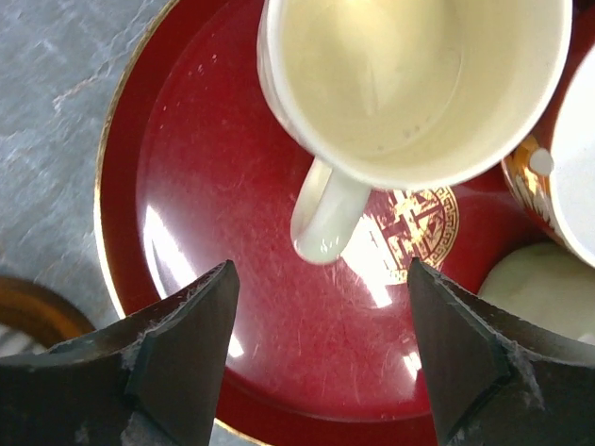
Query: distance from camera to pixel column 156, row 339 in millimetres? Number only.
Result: 82
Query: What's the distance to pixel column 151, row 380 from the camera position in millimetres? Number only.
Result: 78
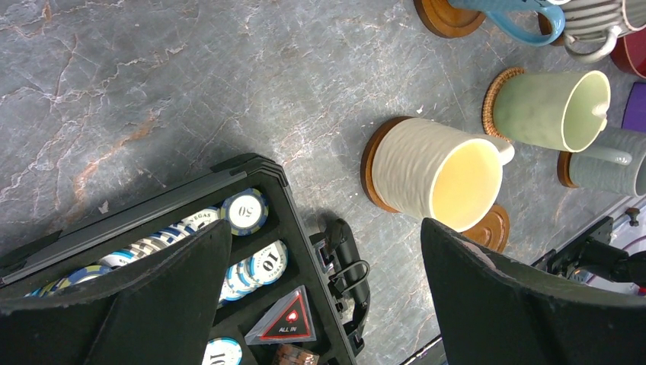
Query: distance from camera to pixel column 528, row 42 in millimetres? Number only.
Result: 318
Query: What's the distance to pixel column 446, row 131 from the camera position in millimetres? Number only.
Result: 302
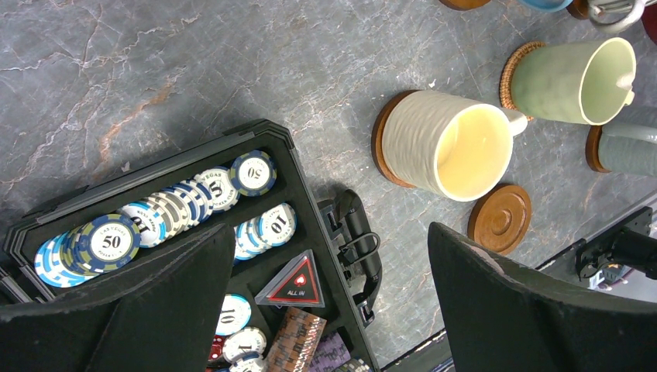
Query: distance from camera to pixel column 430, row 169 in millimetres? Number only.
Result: 292
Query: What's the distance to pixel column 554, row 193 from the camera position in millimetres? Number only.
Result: 514
